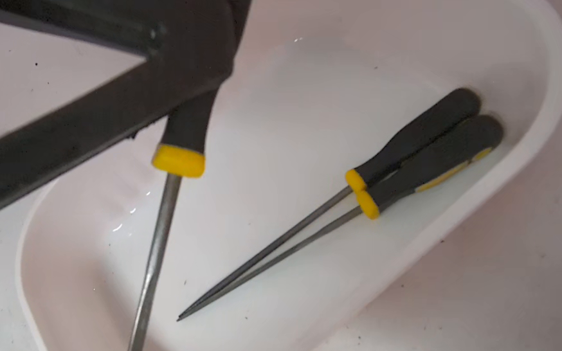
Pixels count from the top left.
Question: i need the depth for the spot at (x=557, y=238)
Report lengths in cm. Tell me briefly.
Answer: Seen from the camera, the spot at (x=557, y=238) lies at a depth of 23.3 centimeters.

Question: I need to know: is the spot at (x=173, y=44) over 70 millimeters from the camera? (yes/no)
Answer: yes

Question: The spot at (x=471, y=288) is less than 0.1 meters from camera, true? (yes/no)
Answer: no

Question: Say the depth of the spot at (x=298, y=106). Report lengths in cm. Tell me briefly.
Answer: The spot at (x=298, y=106) is at a depth of 28.8 centimeters.

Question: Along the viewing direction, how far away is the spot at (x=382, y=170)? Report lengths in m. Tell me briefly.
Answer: Along the camera's viewing axis, the spot at (x=382, y=170) is 0.246 meters out.

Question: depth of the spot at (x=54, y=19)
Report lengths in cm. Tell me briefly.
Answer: The distance from the camera to the spot at (x=54, y=19) is 8.7 centimeters.

